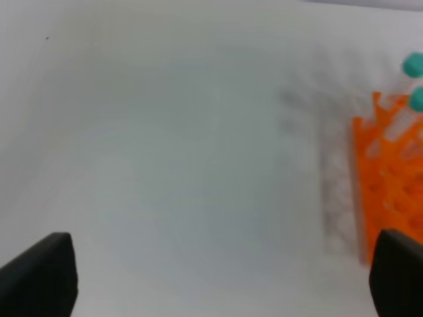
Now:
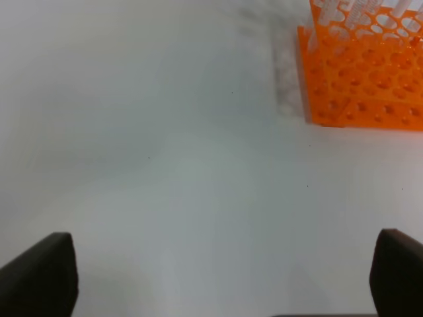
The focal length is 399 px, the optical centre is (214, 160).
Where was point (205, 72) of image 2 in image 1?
[236, 191]
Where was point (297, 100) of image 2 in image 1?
[349, 229]
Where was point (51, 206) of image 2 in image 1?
out of view
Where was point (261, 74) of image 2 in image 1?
[305, 189]
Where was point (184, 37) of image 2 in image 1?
[211, 138]
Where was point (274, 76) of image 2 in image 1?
[321, 193]
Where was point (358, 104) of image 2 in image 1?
out of view
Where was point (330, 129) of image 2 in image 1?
hidden
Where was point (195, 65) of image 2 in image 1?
[223, 181]
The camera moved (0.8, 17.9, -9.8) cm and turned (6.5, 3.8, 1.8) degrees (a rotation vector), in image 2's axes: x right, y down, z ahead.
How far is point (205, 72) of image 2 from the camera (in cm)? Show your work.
Same point in image 1: (236, 191)
Lens distortion: small
With the camera's turn undone = (236, 191) rotated by (-6.5, -3.8, -1.8) degrees = (211, 237)
Shift in y = 237 - 72 = 165 px
Pixels from centre = 237 - 160 = 77 px
Depth = (focal length * move down - pixels from centre * move ahead) / shift = (399 * 17.9 - 77 * (-9.8)) / 165 = (7142.1 - (-754.6)) / 165 = 7896.7 / 165 = 47.9 cm
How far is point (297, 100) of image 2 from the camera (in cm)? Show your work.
Same point in image 1: (349, 229)
Lens distortion: small
With the camera's turn undone = (349, 229) rotated by (-6.5, -3.8, -1.8) degrees = (326, 271)
Shift in y = 271 - 100 = 171 px
Pixels from centre = 271 - 160 = 111 px
Depth = (focal length * move down - pixels from centre * move ahead) / shift = (399 * 17.9 - 111 * (-9.8)) / 171 = (7142.1 - (-1087.8)) / 171 = 8229.9 / 171 = 48.1 cm
